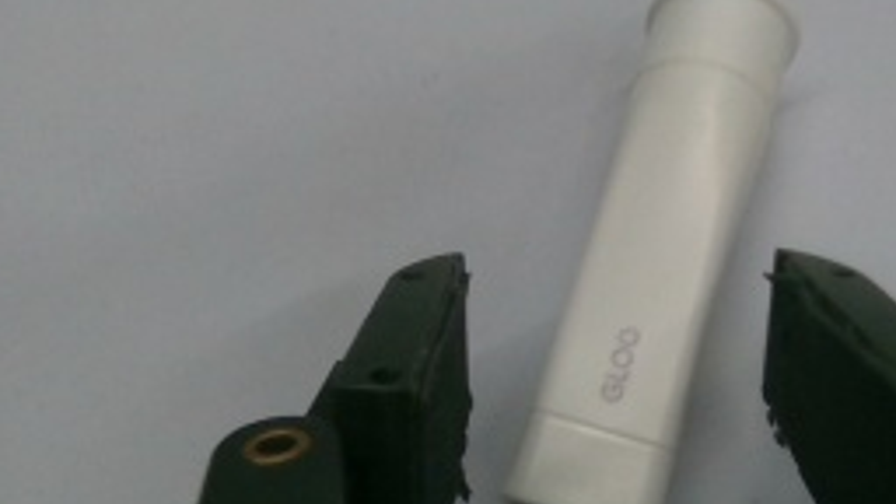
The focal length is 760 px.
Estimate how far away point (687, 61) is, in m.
0.124
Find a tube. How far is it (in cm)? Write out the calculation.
Pixel: (663, 253)
Opposite edges: (593, 232), (721, 270)
Size in the image = √((721 − 593)² + (270 − 232)²) = 134 px
Real size ≈ 1.9 cm
Distance from the camera = focal length × real size / size in the image = 760 × 1.9 / 134 = 10.8 cm
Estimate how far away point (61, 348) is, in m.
0.132
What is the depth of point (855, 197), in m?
0.136
